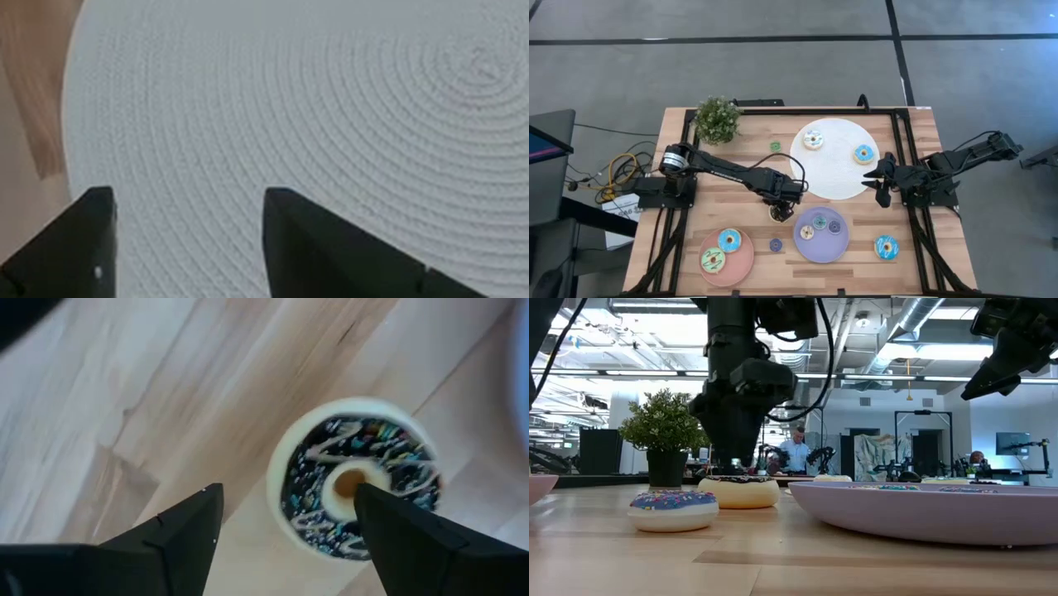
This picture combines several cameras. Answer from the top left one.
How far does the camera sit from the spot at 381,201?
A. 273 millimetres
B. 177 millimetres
A
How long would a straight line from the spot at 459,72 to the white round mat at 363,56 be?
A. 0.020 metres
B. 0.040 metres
B
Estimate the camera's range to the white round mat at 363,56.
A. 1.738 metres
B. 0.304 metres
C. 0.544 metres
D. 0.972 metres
B
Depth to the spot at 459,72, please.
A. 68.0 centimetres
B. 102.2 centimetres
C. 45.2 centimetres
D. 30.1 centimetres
D
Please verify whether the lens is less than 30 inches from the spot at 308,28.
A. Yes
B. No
A
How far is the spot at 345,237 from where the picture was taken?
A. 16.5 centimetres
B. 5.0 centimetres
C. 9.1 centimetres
C
